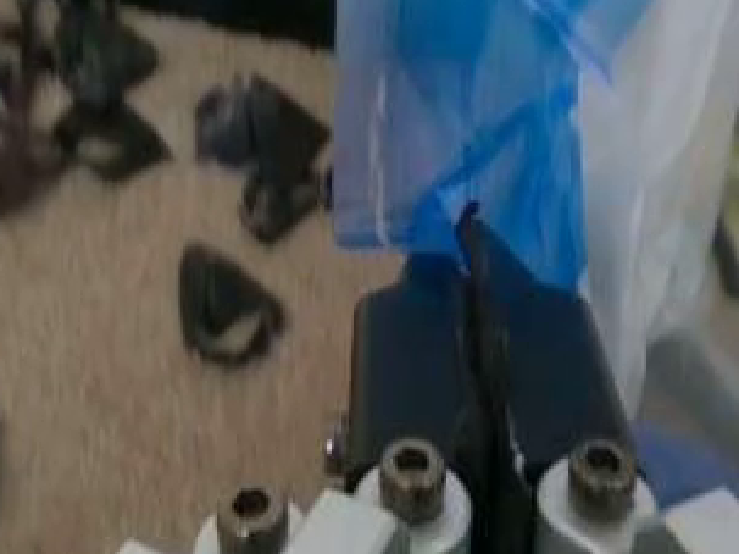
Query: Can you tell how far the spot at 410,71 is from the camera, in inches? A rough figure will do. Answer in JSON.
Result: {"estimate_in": 5}
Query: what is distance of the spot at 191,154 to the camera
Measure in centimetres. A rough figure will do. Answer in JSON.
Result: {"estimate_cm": 51}
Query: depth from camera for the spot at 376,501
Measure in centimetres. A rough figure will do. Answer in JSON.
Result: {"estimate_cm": 9}
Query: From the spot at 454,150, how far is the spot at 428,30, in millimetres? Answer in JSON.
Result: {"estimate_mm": 15}
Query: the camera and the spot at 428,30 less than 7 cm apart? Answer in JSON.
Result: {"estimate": false}
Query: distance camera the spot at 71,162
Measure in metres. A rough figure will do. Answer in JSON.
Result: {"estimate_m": 0.48}
